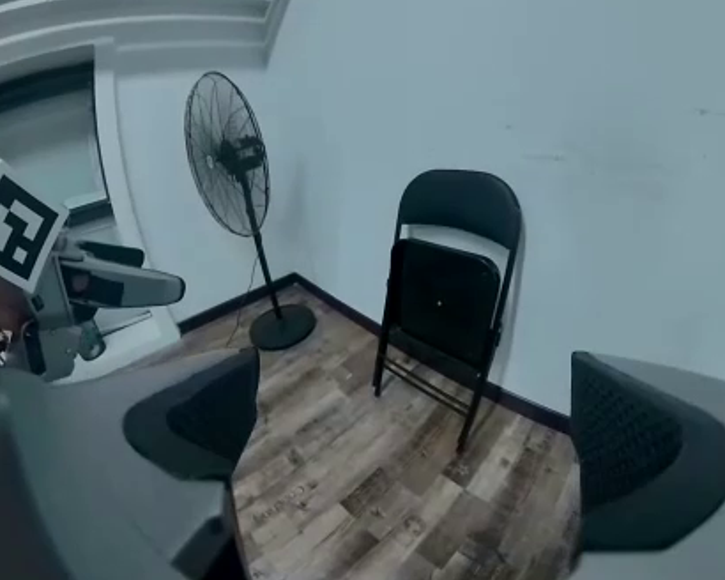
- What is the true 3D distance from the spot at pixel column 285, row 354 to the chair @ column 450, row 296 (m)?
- 1.042 meters.
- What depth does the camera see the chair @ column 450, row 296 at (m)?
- 0.849 meters.
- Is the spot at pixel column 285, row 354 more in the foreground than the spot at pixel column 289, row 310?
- Yes.
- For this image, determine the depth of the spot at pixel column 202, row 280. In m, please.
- 1.689 meters.
